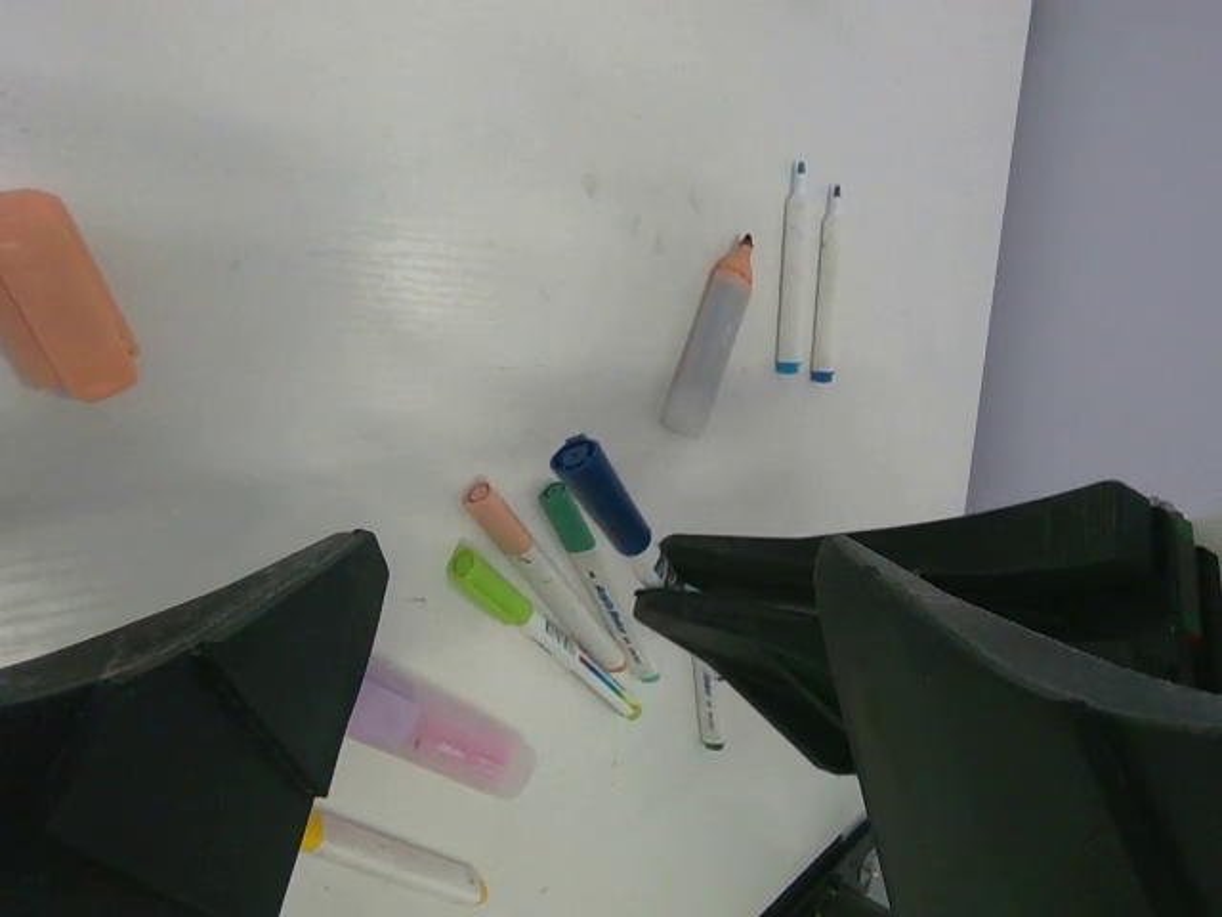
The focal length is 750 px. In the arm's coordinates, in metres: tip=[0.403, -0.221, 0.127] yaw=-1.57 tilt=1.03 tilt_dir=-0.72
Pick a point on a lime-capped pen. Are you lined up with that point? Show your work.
Lime-capped pen: pixel (472, 574)
Spot straight below the gripper: (321, 467)
Offset right in the image ≈ 0.050 m
Offset up in the image ≈ -0.045 m
Image right, in the arm's axes = (cos(yaw), sin(yaw)) = (cos(-1.57), sin(-1.57)) = (0.001, -1.000)
Image up, in the arm's axes = (-sin(yaw), cos(yaw)) = (1.000, 0.001)
Move = offset right × image right + offset up × image up = 0.050 × (0.001, -1.000) + (-0.045) × (1.000, 0.001) = (-0.045, -0.050) m
Goal = tip + move = (0.403, -0.221) + (-0.045, -0.050) = (0.358, -0.271) m
Length of the move = √((-0.045)² + (-0.050)²) = 0.067 m
Lined up (within 0.02 m)? 0.067 ≥ 0.02, so no
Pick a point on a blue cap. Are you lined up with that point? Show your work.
Blue cap: pixel (579, 463)
Spot straight below the gripper: (321, 467)
Offset right in the image ≈ 0.014 m
Offset up in the image ≈ 0.013 m
Image right, in the arm's axes = (cos(yaw), sin(yaw)) = (cos(-1.57), sin(-1.57)) = (0.001, -1.000)
Image up, in the arm's axes = (-sin(yaw), cos(yaw)) = (1.000, 0.001)
Move = offset right × image right + offset up × image up = 0.014 × (0.001, -1.000) + 0.013 × (1.000, 0.001) = (0.013, -0.014) m
Goal = tip + move = (0.403, -0.221) + (0.013, -0.014) = (0.416, -0.235) m
Length of the move = √(0.013² + (-0.014)²) = 0.019 m
Lined up (within 0.02 m)? 0.019 < 0.02, so yes
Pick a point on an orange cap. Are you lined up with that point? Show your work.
Orange cap: pixel (485, 505)
Spot straight below the gripper: (321, 467)
Offset right in the image ≈ 0.057 m
Offset up in the image ≈ -0.021 m
Image right, in the arm's axes = (cos(yaw), sin(yaw)) = (cos(-1.57), sin(-1.57)) = (0.001, -1.000)
Image up, in the arm's axes = (-sin(yaw), cos(yaw)) = (1.000, 0.001)
Move = offset right × image right + offset up × image up = 0.057 × (0.001, -1.000) + (-0.021) × (1.000, 0.001) = (-0.021, -0.057) m
Goal = tip + move = (0.403, -0.221) + (-0.021, -0.057) = (0.382, -0.278) m
Length of the move = √((-0.021)² + (-0.057)²) = 0.061 m
Lined up (within 0.02 m)? 0.061 ≥ 0.02, so no
